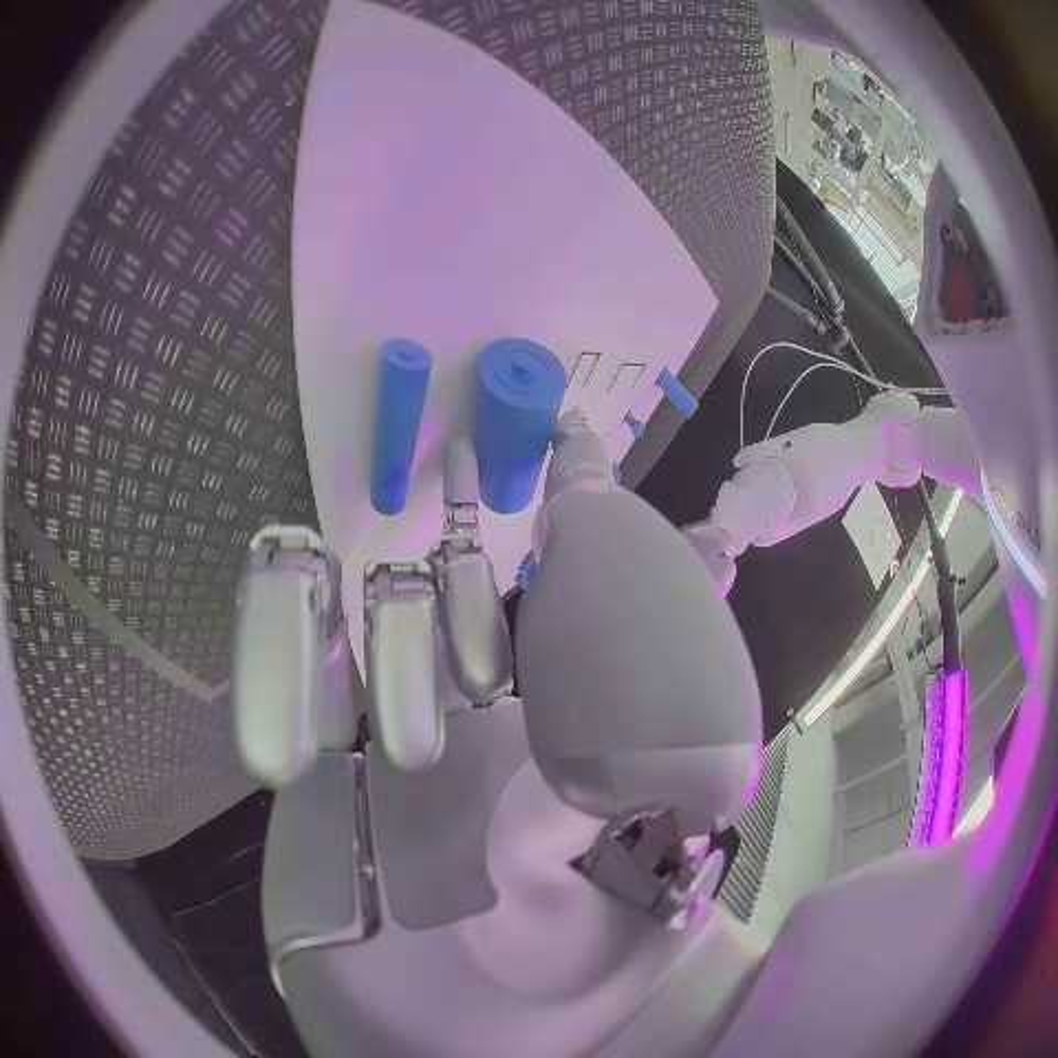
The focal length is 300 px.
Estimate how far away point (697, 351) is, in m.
0.34
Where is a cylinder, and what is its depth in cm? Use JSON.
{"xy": [406, 364], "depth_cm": 7.2}
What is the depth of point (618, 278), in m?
0.12
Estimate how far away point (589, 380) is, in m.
0.15
